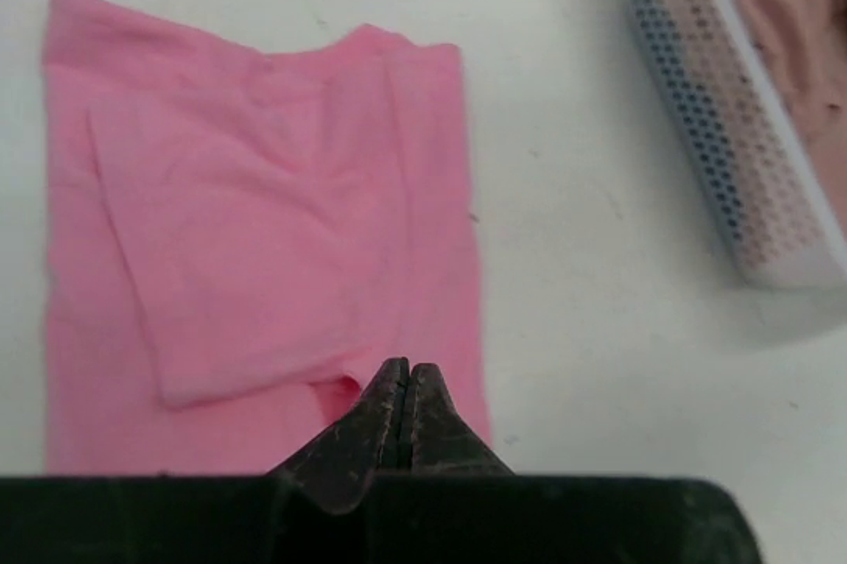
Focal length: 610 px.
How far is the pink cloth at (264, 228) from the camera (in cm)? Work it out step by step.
True size ≈ 23.2 cm
Endpoints: (51, 231), (472, 227)
Apparent size = √((472 - 51)² + (231 - 227)²) = 421 px
Distance = focal length × true size / apparent size = 610 × 23.2 / 421 = 33.6 cm
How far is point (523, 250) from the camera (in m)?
0.394
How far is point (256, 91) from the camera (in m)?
0.365
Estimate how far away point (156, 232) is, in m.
0.324
